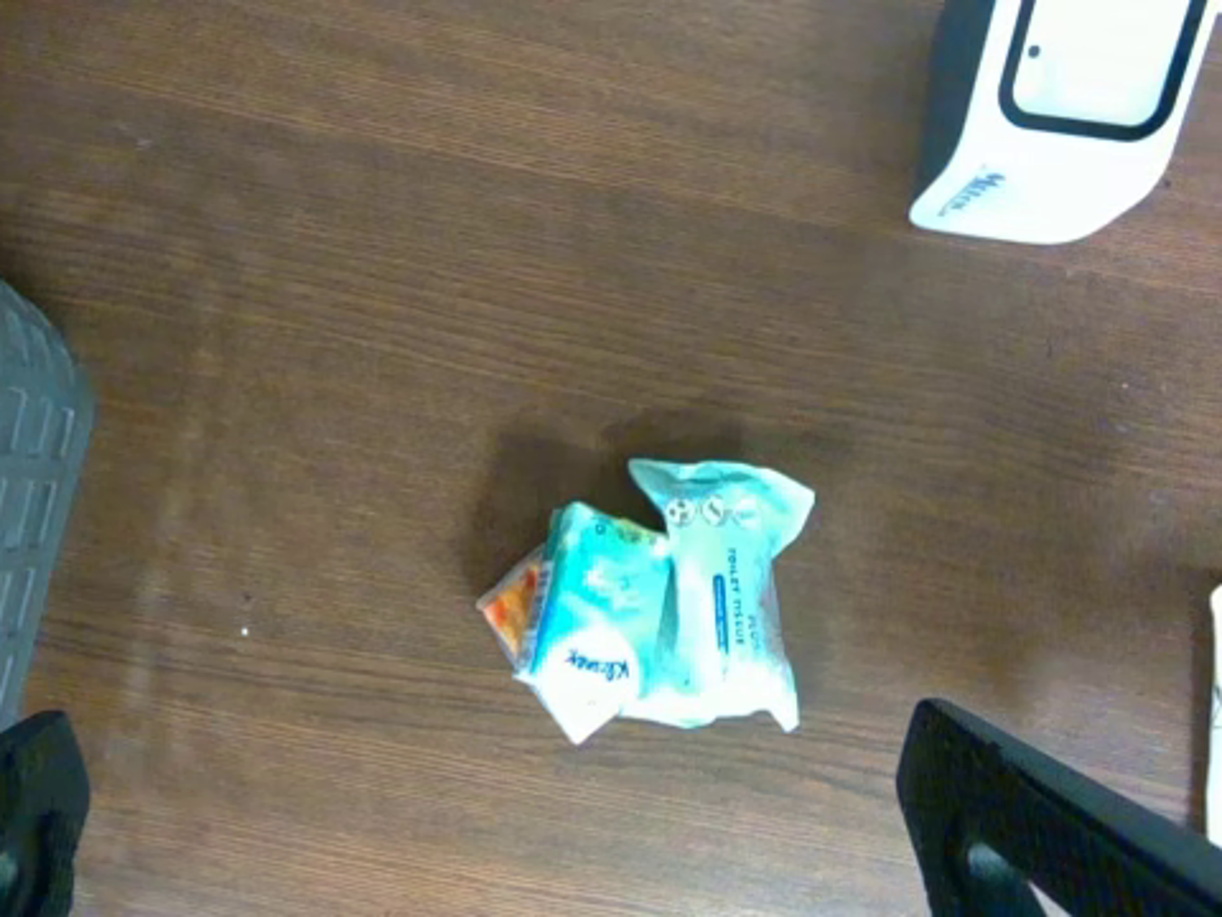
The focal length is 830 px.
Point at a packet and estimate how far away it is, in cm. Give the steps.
Location: (737, 508)
Edge pixels: (714, 720), (721, 463)
Size in pixels = √((721 − 714)² + (720 − 463)²) = 257 px
Real size ≈ 11.0 cm
Distance from the camera = focal length × real size ÷ size in pixels = 830 × 11.0 ÷ 257 = 35.5 cm
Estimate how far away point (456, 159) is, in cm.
40.5
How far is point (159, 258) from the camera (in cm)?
39.7
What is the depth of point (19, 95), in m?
0.402
